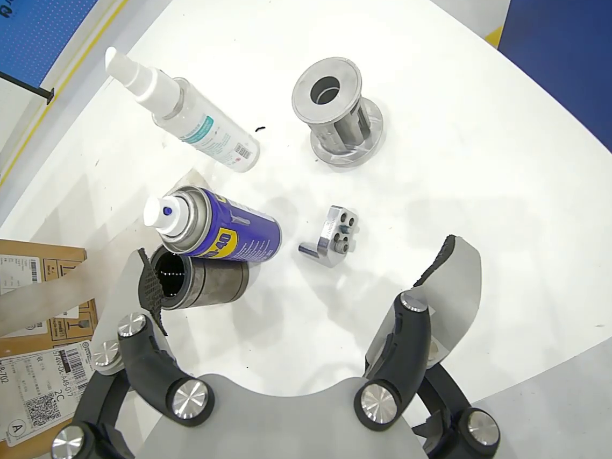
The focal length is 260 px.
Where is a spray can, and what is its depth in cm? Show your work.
Location: (197, 222)
Opposite edges: (206, 258), (218, 194)
Span in the image = sqrt((218 - 206)^2 + (258 - 194)^2) = 65 px
Physical span: about 4.0 cm
Distance from the camera = focal length * physical span / span in the image = 260 * 4.0 / 65 = 16.0 cm
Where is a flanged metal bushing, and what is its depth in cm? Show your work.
Location: (345, 124)
Opposite edges: (313, 64), (362, 161)
Span in the image = sqrt((362 - 313)^2 + (161 - 64)^2) = 109 px
Physical span: about 7.4 cm
Distance from the camera = focal length * physical span / span in the image = 260 * 7.4 / 109 = 17.7 cm
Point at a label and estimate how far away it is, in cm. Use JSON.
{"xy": [27, 394], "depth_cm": 22.6}
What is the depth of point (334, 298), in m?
0.200
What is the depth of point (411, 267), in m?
0.180
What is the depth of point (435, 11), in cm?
19.6
